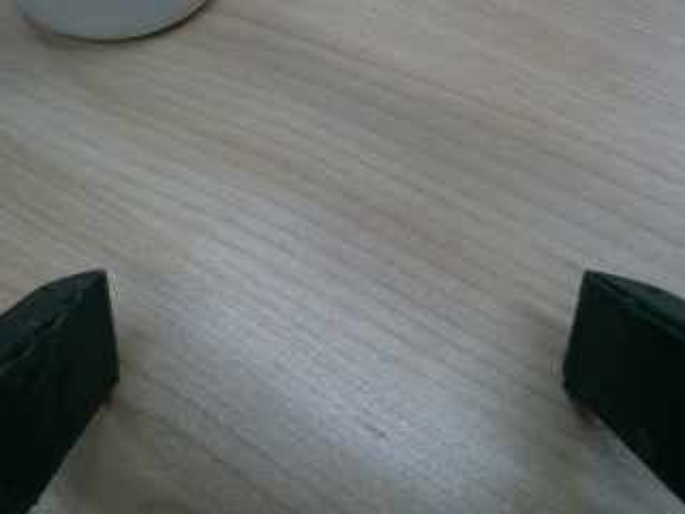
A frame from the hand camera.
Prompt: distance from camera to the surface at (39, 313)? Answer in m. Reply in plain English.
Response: The camera is separated from the surface at (39, 313) by 0.064 m.

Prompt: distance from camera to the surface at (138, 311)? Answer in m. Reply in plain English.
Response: The camera is separated from the surface at (138, 311) by 0.099 m.

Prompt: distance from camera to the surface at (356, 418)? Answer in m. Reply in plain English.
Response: The camera is separated from the surface at (356, 418) by 0.093 m.

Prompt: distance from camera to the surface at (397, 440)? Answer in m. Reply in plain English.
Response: The camera is separated from the surface at (397, 440) by 0.092 m.

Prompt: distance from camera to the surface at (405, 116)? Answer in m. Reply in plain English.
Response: The camera is separated from the surface at (405, 116) by 0.128 m.

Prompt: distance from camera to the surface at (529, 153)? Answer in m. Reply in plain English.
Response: The camera is separated from the surface at (529, 153) by 0.125 m.

